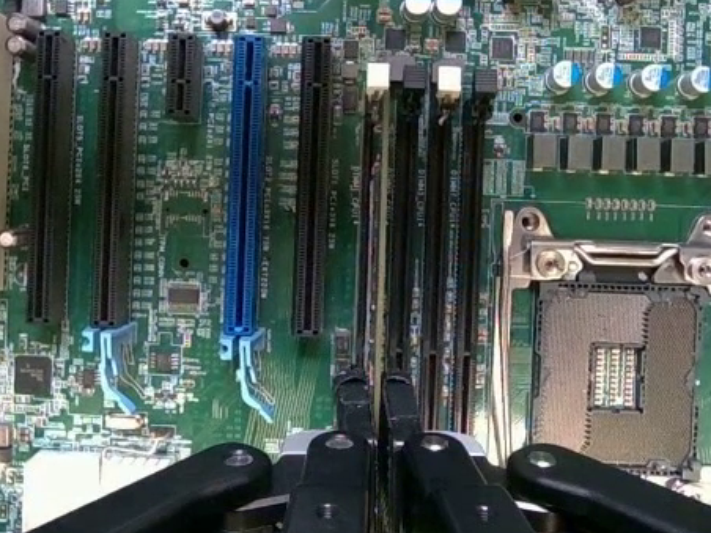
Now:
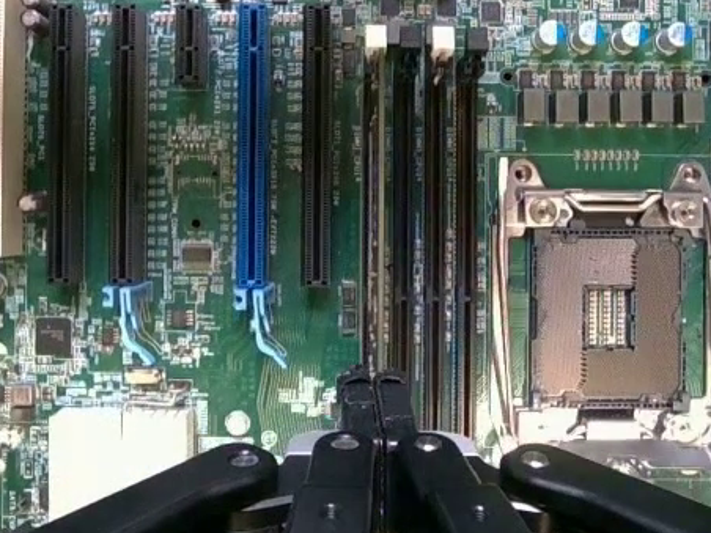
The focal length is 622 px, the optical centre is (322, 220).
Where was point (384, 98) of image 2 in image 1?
[387, 137]
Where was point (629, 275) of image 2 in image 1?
[641, 334]
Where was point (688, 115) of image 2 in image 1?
[709, 165]
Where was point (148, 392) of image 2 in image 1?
[129, 437]
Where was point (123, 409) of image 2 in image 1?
[102, 454]
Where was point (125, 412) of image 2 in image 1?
[104, 458]
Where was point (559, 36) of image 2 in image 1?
[574, 77]
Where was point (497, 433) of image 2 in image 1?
hidden
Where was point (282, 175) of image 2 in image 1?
[275, 215]
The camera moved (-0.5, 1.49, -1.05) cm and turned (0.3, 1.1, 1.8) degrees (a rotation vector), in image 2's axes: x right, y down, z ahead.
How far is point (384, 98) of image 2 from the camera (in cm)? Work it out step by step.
In image 1: (387, 137)
Lens distortion: small
Without the rotation = (387, 137) rotated by (-0.3, -1.1, -1.8) degrees = (372, 139)
Disparity in y = 139 - 98 = 41 px
Pixels from centre = 139 - 220 = -81 px
Depth = (focal length × move down - pixels from centre × move ahead) / disparity = (622 × 1.49 - (-81) × (-1.05)) / 41 = (926.78 - 85.05) / 41 = 841.73 / 41 = 20.5 cm
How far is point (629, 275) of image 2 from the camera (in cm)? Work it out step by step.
In image 1: (641, 334)
Lens distortion: small
Without the rotation = (641, 334) rotated by (-0.3, -1.1, -1.8) degrees = (630, 326)
Disparity in y = 326 - 275 = 51 px
Pixels from centre = 326 - 220 = 106 px
Depth = (focal length × move down - pixels from centre × move ahead) / disparity = (622 × 1.49 - 106 × (-1.05)) / 51 = (926.78 - (-111.3)) / 51 = 1038.08 / 51 = 20.4 cm
